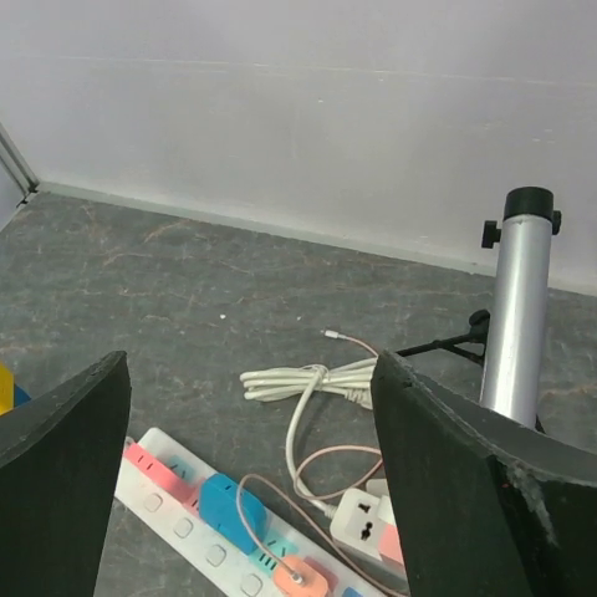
Query: Give me the depth of the white power strip at column 238, row 572. Give it in centimetres. Roughly is fine. Format: JSON
Result: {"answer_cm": 47}
